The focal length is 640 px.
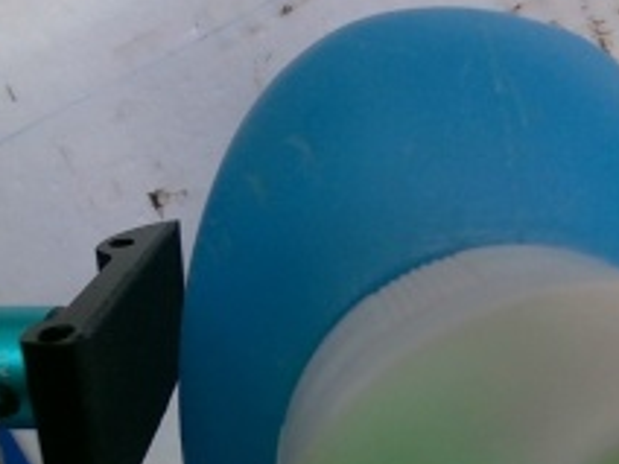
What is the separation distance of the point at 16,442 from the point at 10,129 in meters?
0.108

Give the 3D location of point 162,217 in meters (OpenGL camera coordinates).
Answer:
(-0.049, 0.005, -0.216)

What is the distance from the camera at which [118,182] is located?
21.5cm

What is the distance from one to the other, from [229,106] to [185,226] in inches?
1.68

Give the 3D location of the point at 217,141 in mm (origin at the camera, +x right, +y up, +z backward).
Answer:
(-30, 30, -213)

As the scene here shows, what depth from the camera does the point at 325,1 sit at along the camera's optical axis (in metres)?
0.207

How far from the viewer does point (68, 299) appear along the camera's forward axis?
0.221 metres

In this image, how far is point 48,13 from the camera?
8.16 inches

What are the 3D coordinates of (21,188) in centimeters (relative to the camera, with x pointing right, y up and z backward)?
(-9.6, 1.4, -21.5)

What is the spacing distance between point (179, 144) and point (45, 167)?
0.148ft

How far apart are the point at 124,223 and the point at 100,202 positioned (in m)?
0.010

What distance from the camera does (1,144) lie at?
213mm

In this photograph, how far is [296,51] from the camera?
0.686ft

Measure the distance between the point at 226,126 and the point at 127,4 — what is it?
0.049 metres

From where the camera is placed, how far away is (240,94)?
0.693 feet

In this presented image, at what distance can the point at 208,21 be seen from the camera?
0.208m

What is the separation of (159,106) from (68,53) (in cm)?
3.3

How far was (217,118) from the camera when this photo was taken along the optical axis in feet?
0.697
